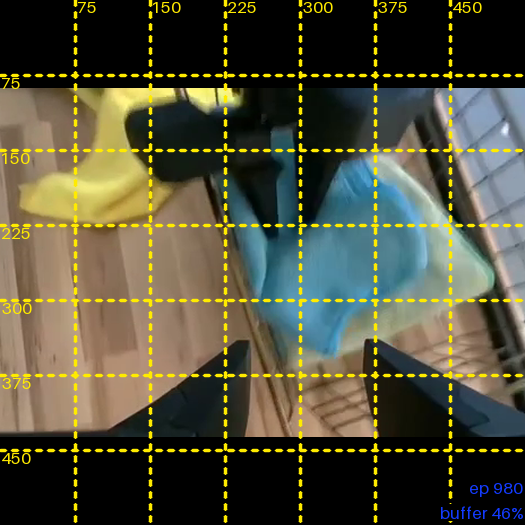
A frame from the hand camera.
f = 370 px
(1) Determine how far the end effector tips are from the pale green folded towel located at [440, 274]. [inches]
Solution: around 8.7 inches
